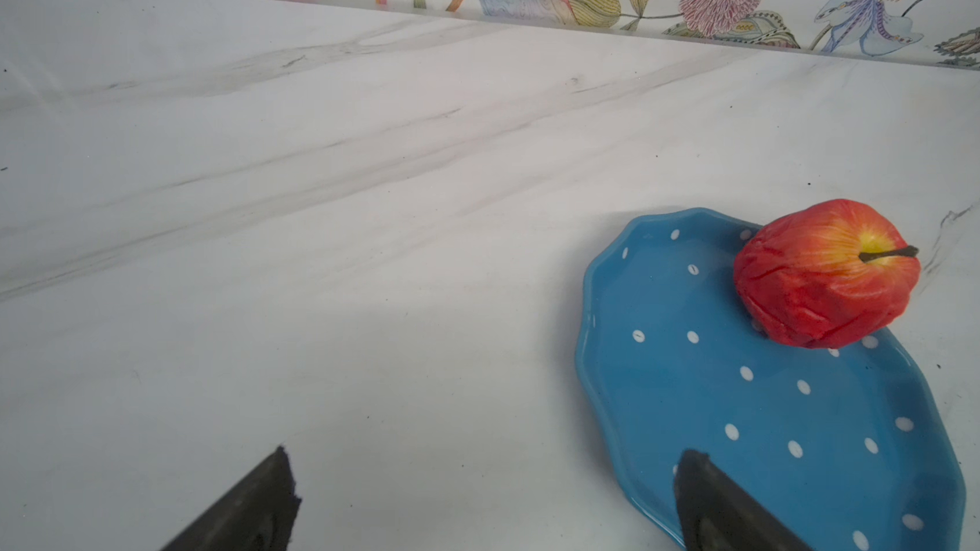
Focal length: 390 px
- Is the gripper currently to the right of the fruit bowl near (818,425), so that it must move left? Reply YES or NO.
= NO
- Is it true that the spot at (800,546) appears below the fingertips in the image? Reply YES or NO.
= YES
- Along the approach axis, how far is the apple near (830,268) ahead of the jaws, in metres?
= 0.094
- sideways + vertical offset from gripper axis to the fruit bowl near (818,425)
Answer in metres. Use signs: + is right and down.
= [+0.174, +0.079]
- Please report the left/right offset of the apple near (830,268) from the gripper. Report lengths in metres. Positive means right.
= +0.157
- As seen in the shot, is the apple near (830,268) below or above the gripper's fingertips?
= above
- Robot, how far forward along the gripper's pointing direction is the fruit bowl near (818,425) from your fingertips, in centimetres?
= 8.1
